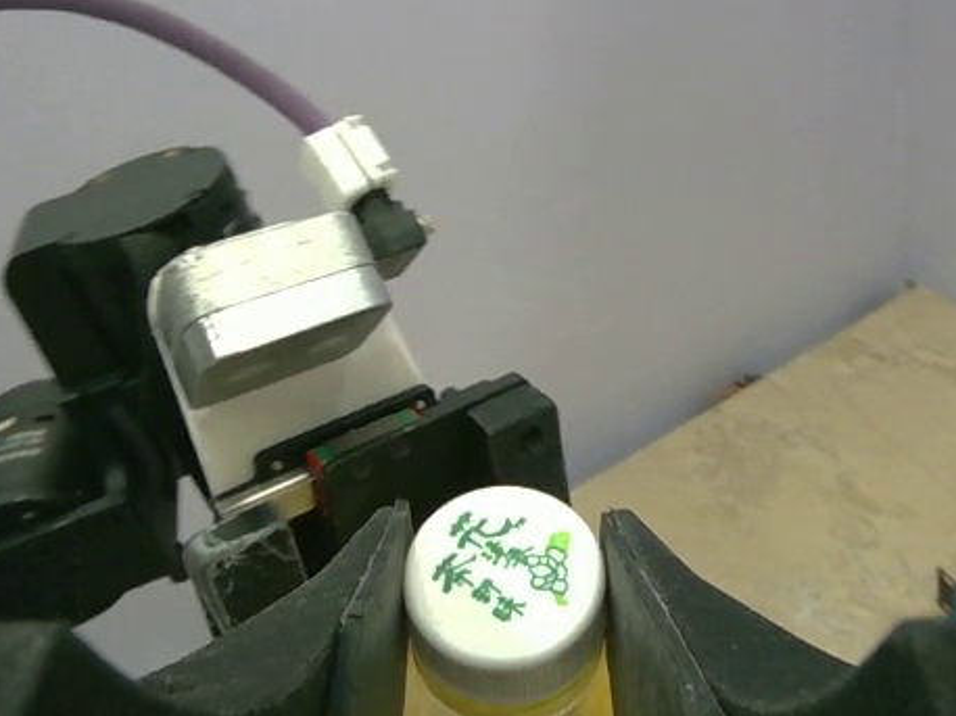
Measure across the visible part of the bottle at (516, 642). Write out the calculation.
Physical size ≈ 1.7 cm
Edges: (412, 642), (602, 642)
Size in the image = 602 − 412 = 190 px
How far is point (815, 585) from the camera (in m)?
0.68
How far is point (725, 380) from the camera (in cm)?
89.2
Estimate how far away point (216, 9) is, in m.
0.56
